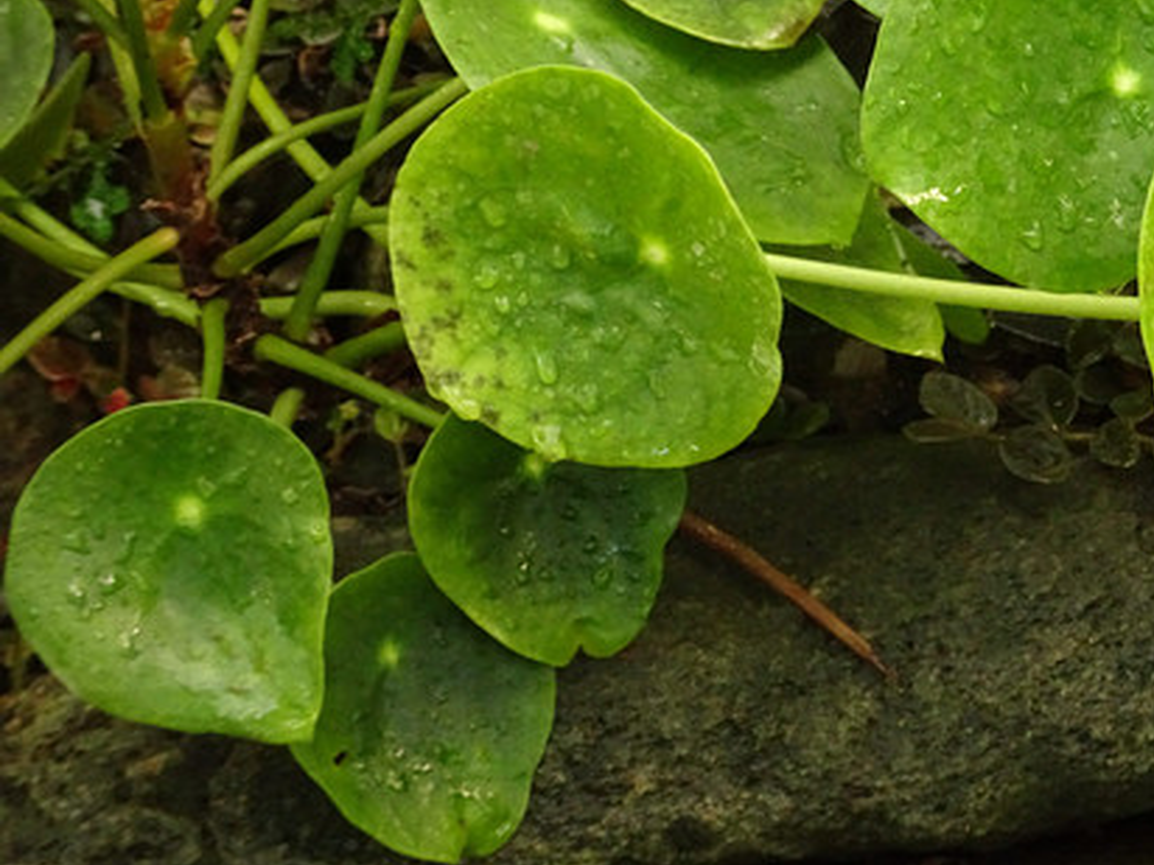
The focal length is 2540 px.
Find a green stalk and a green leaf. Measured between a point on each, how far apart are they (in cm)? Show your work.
Green stalk: at (956, 292), depth: about 37.8 cm
Green leaf: at (690, 79), depth: about 40.7 cm
Offset in the image plane: about 5.3 cm
Depth offset = 40.7 - 37.8 = 2.9 cm
Distance = sqrt(offset in the image plane^2 + depth offset^2) = sqrt(5.3^2 + 2.9^2) = 6.0 cm
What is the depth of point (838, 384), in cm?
48.2
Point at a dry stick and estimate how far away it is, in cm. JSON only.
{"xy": [782, 586], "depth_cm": 43.0}
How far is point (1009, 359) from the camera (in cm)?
48.5
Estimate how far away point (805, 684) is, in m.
0.423
